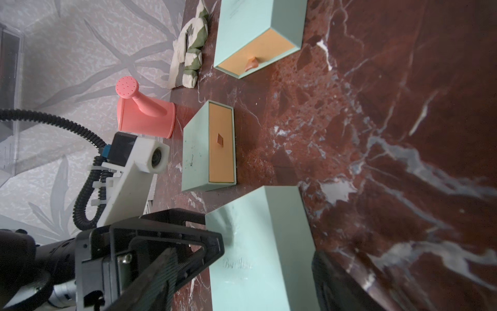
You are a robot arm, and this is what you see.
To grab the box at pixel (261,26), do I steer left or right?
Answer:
right
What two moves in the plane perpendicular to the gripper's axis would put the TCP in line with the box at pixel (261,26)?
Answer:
right 0.5 in / up 4.4 in
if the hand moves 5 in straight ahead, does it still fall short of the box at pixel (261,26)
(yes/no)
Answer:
no
